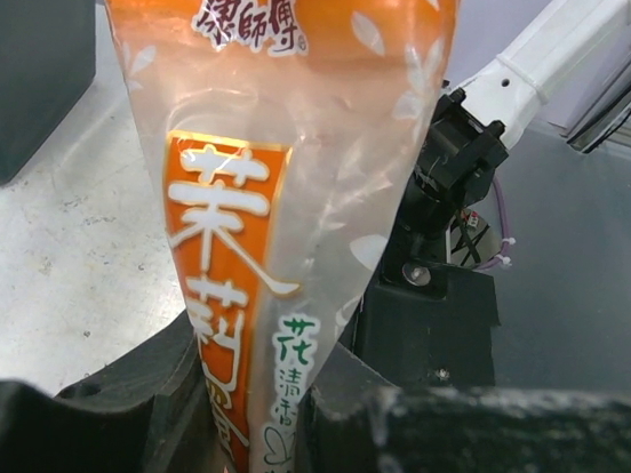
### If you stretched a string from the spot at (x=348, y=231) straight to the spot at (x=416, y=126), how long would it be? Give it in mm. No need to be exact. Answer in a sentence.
It's about 19mm.

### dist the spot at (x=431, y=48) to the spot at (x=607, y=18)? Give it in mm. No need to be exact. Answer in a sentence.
The distance is about 421mm.

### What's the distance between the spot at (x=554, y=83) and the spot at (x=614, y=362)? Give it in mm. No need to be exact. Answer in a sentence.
My estimate is 292mm.

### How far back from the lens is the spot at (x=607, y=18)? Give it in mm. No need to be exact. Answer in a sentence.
That's 409mm.

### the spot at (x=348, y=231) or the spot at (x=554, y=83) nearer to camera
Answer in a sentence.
Pretty sure it's the spot at (x=348, y=231).

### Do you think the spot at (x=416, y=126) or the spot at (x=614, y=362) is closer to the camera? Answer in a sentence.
Pretty sure it's the spot at (x=416, y=126).

